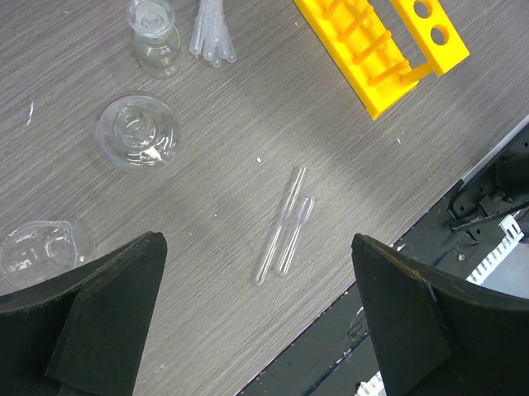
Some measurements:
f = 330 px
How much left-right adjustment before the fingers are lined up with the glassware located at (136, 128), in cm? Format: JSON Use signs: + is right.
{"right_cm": -10.7}

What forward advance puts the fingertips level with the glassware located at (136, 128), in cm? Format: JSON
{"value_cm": 14.6}

